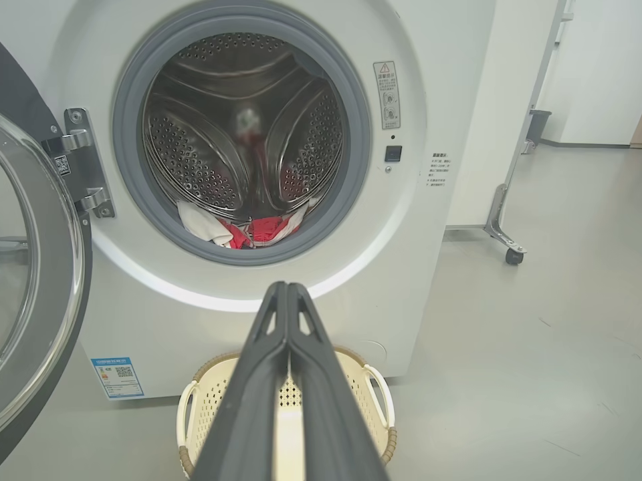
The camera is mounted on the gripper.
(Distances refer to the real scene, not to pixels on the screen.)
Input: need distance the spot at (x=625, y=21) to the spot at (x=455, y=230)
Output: approx. 248.9cm
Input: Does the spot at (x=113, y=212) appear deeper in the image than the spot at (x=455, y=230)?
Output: no
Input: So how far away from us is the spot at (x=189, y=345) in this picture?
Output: approx. 50.2cm
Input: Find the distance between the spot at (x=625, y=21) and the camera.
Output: approx. 248.0cm
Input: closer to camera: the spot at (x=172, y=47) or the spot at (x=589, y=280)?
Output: the spot at (x=172, y=47)
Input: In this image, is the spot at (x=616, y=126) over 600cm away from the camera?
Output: no
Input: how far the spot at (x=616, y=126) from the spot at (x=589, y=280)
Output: approx. 254.7cm
